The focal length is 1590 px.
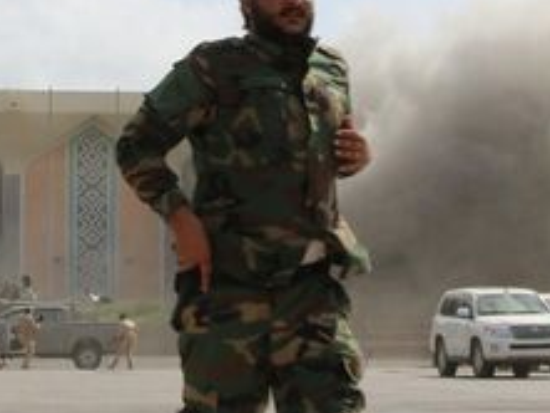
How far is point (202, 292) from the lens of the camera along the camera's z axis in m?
3.59

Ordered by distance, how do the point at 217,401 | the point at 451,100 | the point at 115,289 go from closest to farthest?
the point at 217,401
the point at 451,100
the point at 115,289

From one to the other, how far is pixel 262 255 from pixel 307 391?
0.32 metres

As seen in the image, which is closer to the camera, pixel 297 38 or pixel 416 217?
pixel 297 38

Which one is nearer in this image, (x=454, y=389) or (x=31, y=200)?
(x=454, y=389)

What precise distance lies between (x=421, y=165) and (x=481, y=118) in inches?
80.6

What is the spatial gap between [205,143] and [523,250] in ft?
132

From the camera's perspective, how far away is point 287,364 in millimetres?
3550

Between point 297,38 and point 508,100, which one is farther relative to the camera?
point 508,100

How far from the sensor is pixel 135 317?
4439cm

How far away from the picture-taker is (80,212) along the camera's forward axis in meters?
53.1

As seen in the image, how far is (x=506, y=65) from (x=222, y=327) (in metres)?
40.9

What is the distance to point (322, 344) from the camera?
11.7 feet

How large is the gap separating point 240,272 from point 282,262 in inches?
3.8

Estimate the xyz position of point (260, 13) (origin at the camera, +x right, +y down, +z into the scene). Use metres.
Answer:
(-0.03, -0.45, 3.73)

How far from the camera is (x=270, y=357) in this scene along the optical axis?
3.56 meters

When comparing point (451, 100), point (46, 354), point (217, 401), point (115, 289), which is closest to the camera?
point (217, 401)

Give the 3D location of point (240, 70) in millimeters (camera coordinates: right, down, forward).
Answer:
(-79, -309, 3626)

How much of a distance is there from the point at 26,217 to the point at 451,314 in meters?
30.8

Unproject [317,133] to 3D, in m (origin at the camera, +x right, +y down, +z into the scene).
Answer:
(0.10, -0.17, 3.64)

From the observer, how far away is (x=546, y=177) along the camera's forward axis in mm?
42877

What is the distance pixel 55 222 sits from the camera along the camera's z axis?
53.1 metres

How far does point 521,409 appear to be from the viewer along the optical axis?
13933 mm
